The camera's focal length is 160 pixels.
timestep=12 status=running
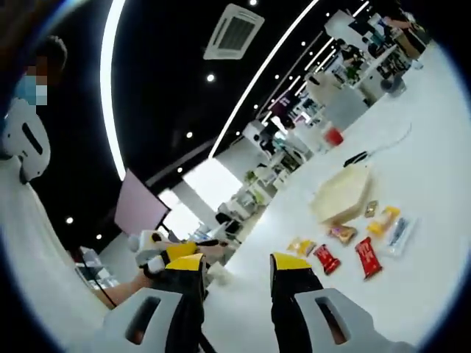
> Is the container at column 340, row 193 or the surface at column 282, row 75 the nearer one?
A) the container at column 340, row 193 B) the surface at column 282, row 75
A) the container at column 340, row 193
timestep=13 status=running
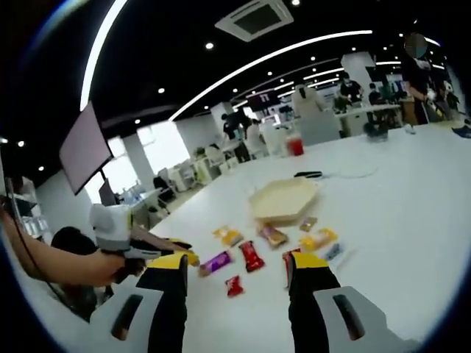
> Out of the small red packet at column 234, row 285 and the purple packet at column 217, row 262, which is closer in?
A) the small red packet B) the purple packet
A) the small red packet
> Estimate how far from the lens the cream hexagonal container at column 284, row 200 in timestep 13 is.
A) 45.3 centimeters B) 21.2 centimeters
A) 45.3 centimeters
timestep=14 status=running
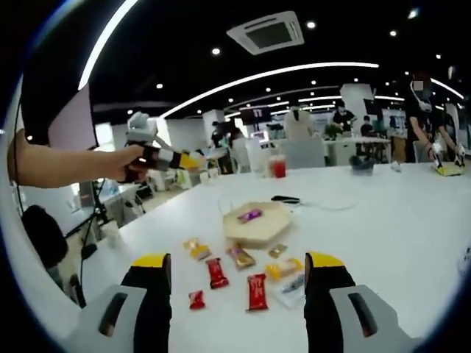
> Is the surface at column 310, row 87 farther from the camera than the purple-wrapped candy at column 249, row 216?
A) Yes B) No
A) Yes
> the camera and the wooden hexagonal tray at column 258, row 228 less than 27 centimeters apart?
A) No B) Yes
A) No
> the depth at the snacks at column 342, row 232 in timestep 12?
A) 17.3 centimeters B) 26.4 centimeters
B) 26.4 centimeters
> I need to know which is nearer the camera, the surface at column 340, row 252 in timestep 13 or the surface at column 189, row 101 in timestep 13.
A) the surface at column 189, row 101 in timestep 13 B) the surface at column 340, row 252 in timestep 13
B) the surface at column 340, row 252 in timestep 13
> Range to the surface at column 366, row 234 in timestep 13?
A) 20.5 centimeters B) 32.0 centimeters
A) 20.5 centimeters
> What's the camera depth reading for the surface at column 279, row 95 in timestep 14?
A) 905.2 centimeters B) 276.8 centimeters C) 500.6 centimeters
C) 500.6 centimeters
